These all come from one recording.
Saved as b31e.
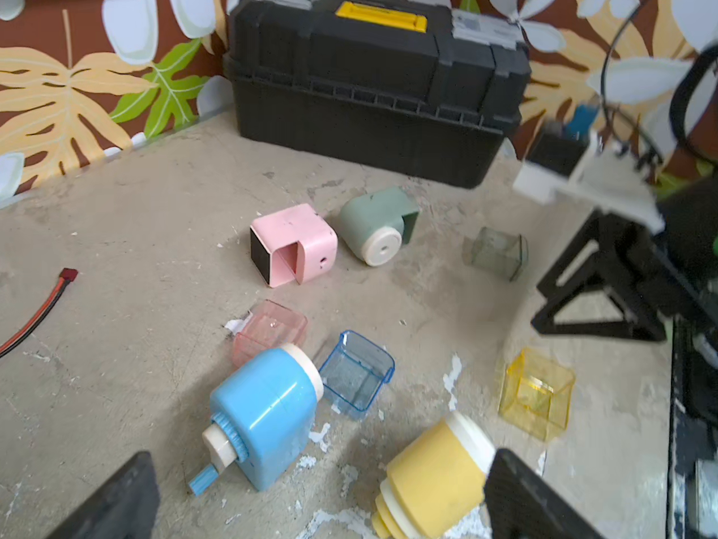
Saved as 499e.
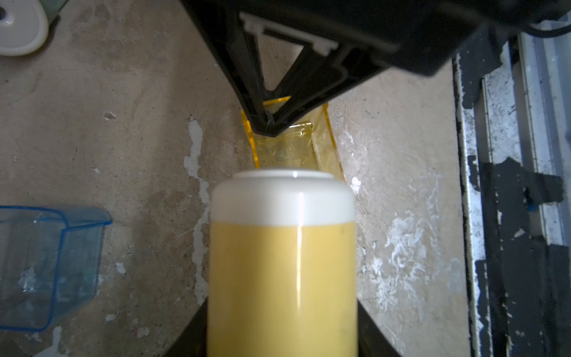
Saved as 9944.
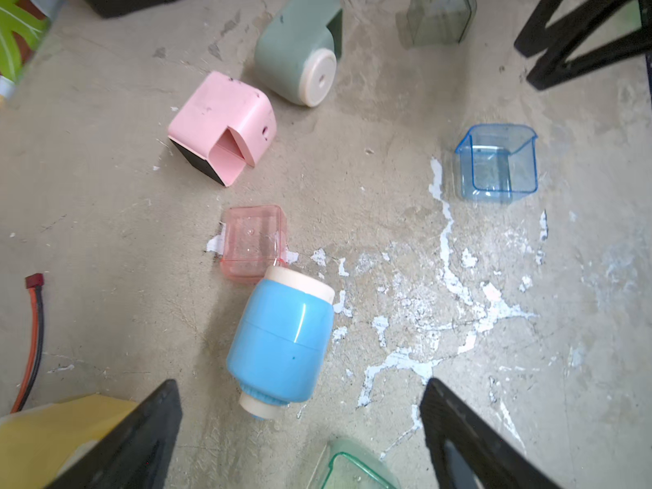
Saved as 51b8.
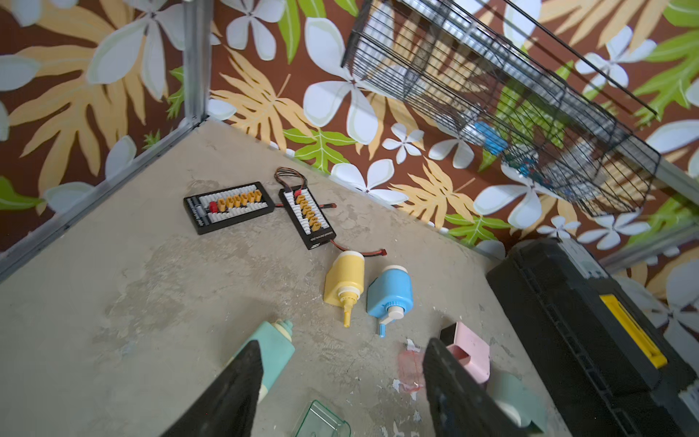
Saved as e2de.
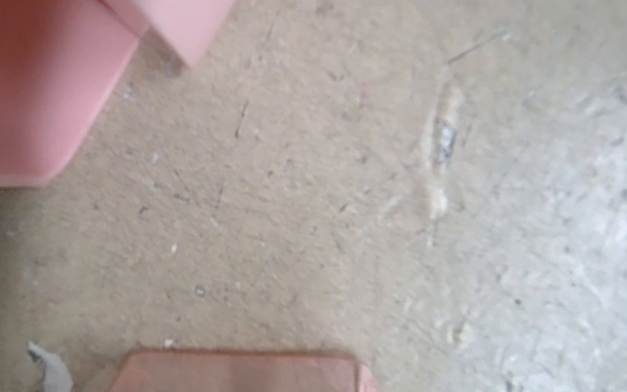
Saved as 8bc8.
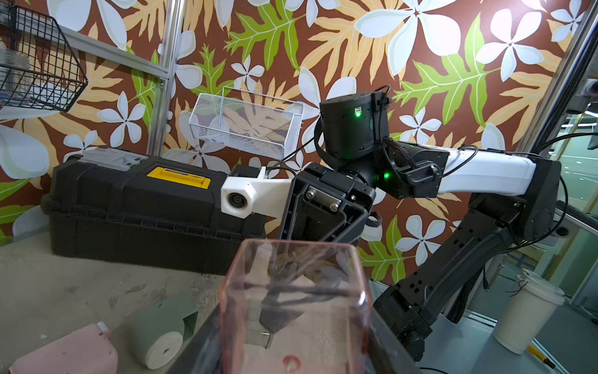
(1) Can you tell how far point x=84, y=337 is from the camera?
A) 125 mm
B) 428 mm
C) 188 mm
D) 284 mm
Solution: D
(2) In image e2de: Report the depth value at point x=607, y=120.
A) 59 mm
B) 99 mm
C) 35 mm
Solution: B
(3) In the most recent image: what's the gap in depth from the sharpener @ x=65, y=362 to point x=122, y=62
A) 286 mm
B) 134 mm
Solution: A
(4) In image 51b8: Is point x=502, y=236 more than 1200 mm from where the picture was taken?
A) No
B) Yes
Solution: A
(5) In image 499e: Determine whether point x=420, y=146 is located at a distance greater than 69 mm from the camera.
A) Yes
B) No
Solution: A
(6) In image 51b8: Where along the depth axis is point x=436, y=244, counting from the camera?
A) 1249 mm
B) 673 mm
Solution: B
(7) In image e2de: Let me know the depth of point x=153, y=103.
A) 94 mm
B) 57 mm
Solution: A
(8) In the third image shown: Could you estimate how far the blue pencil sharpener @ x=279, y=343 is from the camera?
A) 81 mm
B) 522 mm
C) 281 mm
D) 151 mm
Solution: D
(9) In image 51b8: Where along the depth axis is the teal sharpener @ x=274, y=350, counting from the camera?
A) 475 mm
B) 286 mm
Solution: B
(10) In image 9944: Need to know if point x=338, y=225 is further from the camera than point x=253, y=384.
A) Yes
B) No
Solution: A
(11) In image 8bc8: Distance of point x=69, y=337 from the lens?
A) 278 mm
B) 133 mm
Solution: A
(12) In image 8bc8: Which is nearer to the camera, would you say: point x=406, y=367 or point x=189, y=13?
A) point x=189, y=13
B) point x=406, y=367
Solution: B
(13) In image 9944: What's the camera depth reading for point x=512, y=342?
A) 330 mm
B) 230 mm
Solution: B
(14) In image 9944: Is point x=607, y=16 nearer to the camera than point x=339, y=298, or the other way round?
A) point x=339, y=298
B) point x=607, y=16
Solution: B
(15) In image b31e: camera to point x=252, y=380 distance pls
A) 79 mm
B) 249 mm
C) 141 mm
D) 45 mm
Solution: B
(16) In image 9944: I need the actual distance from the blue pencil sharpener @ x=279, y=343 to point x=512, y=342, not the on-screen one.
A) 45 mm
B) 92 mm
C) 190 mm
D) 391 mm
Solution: C
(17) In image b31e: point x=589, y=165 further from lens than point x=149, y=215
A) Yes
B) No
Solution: B
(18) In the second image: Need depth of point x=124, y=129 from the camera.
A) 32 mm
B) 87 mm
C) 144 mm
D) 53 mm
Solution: C
